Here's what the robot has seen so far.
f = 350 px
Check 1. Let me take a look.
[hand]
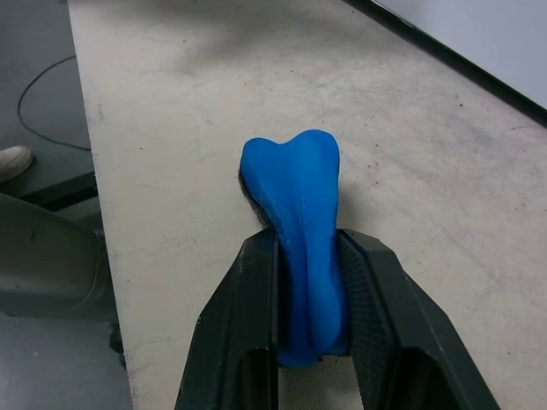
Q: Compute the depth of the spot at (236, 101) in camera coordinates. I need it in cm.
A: Roughly 16.0 centimeters.
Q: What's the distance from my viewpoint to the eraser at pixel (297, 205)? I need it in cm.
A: Roughly 9.8 centimeters.
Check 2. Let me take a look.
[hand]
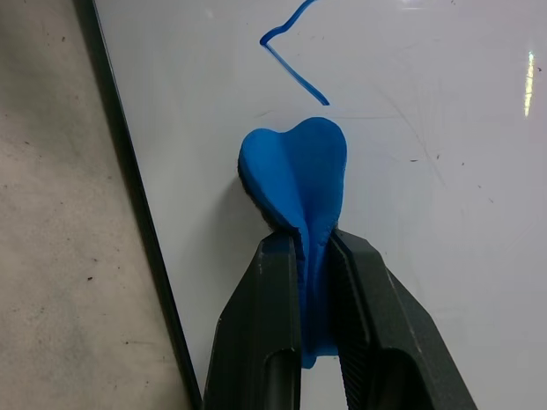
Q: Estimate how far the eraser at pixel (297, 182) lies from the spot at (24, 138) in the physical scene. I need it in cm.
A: Roughly 8.4 centimeters.
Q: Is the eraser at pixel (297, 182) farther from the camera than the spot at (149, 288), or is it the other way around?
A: The spot at (149, 288).
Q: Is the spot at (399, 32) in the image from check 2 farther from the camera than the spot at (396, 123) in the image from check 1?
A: No.
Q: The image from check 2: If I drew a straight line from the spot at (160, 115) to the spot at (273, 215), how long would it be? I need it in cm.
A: Roughly 6.1 centimeters.
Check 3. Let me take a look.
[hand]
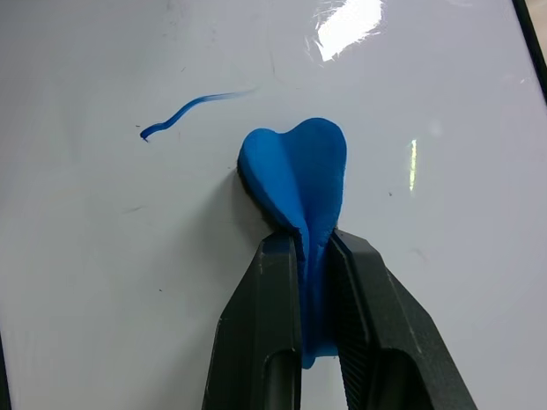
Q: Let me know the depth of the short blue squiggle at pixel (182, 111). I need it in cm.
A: Roughly 11.2 centimeters.
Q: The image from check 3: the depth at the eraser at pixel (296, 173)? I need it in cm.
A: Roughly 10.2 centimeters.
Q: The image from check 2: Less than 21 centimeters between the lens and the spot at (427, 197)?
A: Yes.
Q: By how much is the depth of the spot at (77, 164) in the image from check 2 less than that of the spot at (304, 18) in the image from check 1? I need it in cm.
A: 7.9 centimeters.
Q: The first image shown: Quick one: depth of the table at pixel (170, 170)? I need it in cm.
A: Roughly 13.8 centimeters.
